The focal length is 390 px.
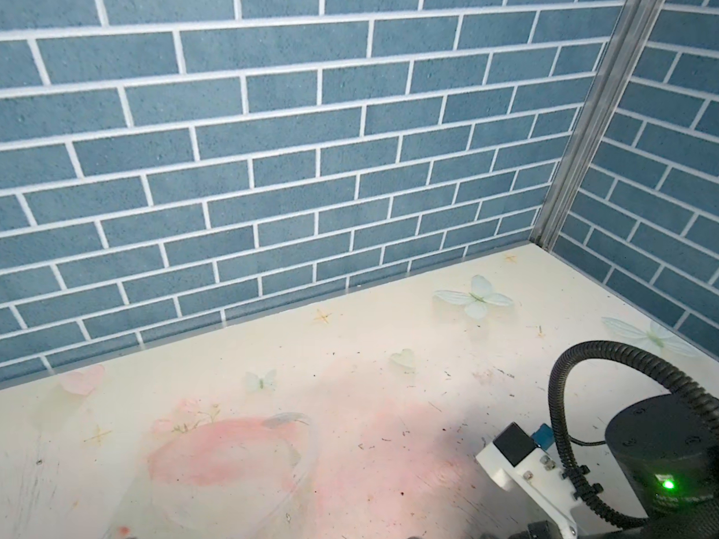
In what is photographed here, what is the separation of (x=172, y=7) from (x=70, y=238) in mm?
253

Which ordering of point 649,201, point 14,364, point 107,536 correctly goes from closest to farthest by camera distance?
1. point 107,536
2. point 14,364
3. point 649,201

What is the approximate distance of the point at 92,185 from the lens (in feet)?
1.344

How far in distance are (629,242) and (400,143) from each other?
1.425 feet

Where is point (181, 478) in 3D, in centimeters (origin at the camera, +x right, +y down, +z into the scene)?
(-18.7, 20.5, 36.3)

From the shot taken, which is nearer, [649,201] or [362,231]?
[362,231]

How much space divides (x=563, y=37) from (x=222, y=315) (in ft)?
2.029

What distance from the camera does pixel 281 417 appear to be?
437mm

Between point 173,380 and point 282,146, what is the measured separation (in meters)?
0.311

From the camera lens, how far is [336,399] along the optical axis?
0.467 m

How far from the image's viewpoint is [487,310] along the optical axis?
635 millimetres

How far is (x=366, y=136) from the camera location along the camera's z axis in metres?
0.558

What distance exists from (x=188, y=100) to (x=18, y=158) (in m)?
0.179

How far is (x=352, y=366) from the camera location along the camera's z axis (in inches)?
20.15

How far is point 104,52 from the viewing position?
36.9 cm

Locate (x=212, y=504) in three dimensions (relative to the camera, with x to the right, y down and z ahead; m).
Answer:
(-0.148, 0.219, 0.347)

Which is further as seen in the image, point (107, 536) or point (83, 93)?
point (83, 93)

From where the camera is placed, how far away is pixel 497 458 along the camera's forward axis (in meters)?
0.335

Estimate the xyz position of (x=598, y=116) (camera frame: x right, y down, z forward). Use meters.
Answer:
(0.377, -0.221, 0.736)

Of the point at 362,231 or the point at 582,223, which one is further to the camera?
the point at 582,223

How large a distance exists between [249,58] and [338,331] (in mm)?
333

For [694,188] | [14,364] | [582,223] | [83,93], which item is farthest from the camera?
[582,223]

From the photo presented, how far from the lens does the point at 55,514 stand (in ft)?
1.037
